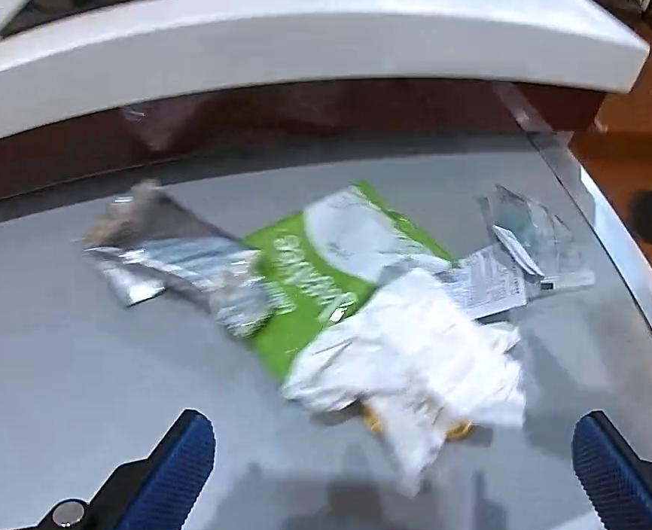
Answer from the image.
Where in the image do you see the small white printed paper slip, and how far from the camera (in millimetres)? (489, 287), 259 millimeters
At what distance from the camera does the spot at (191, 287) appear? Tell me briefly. From the viewpoint of this photo, the spot at (191, 287) is 226 millimeters away.
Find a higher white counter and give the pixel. (395, 30)
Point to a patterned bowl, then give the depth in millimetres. I don't see any patterned bowl in this image.
